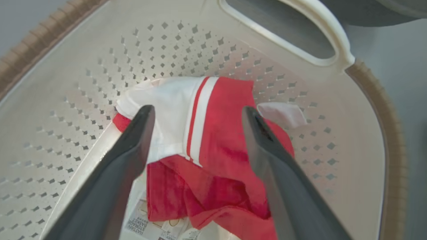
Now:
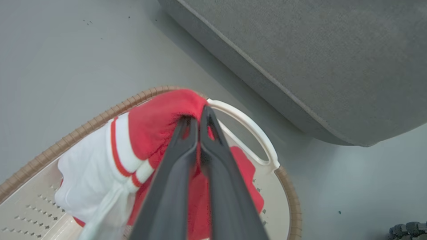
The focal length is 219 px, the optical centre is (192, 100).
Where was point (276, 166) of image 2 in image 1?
[350, 60]
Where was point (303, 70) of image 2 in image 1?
out of view
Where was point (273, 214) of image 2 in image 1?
[348, 133]
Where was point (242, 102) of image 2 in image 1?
[251, 2]
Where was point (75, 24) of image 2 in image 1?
out of view
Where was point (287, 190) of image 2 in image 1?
[371, 93]
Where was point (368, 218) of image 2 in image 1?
[420, 107]
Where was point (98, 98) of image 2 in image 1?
hidden
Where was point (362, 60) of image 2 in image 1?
out of view
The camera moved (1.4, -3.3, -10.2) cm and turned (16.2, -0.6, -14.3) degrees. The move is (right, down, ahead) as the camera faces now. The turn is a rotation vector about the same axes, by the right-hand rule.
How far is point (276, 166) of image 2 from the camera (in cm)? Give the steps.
Same point in image 1: (350, 60)
Lens distortion: small
Without the rotation = (350, 60) rotated by (-16.2, 0.6, 14.3) degrees = (353, 163)
Parallax in x = 353 - 276 = 77 px
Pixels from centre = 353 - 192 = 161 px
Depth = (focal length * move right - pixels from centre * move ahead) / parallax = (219 * 1.4 - 161 * (-10.2)) / 77 = (306.6 - (-1642.2)) / 77 = 1948.8 / 77 = 25.3 cm
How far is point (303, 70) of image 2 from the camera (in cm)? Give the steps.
Same point in image 1: out of view, so can't triangulate
Estimated depth ~ 33.2 cm
